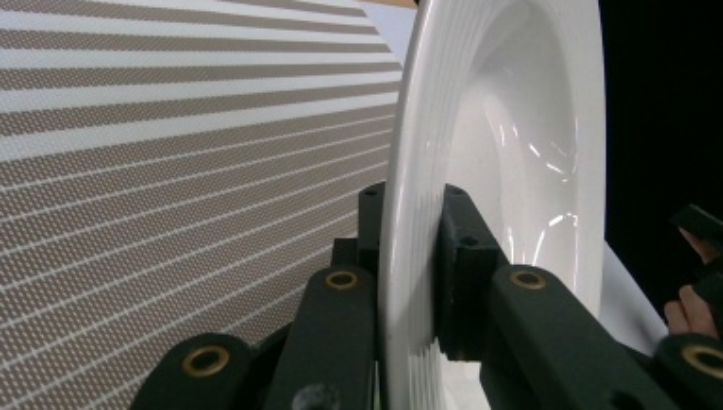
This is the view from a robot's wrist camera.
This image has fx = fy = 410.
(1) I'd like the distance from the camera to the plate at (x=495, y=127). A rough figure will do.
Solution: 18 cm
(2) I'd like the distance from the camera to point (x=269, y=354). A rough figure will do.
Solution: 7 cm
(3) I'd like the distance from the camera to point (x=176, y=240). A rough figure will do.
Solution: 19 cm
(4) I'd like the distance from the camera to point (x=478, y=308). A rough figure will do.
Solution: 8 cm
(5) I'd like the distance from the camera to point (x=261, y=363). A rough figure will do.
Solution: 7 cm
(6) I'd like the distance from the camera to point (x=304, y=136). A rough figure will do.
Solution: 28 cm
